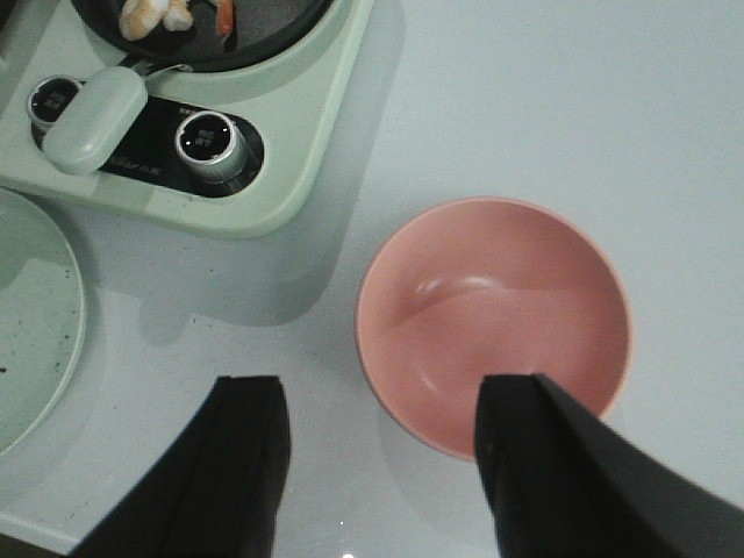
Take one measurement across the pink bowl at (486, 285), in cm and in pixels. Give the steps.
Real span ≈ 13.1 cm
Edge pixels: (363, 363), (616, 277)
Apparent span = sqrt((616 - 363)^2 + (363 - 277)^2) = 267 px
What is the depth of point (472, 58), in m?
0.396
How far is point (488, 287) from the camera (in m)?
0.339
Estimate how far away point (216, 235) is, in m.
0.314
